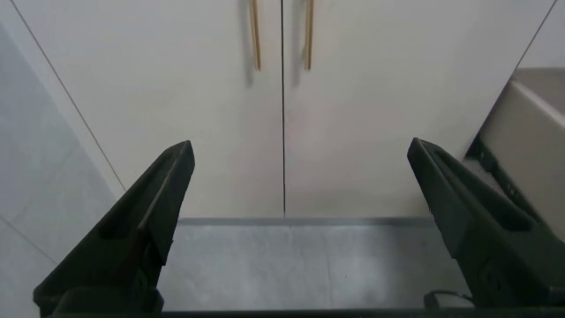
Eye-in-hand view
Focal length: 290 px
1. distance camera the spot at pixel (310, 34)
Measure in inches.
About 16.9 in.
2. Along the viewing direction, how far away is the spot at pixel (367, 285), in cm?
About 78.3 cm.
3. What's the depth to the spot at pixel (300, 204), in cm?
About 77.2 cm.
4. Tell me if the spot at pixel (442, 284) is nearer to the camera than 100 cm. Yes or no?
Yes.
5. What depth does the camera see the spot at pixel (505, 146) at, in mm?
About 545 mm.
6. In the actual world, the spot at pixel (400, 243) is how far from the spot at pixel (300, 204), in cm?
About 35.0 cm.
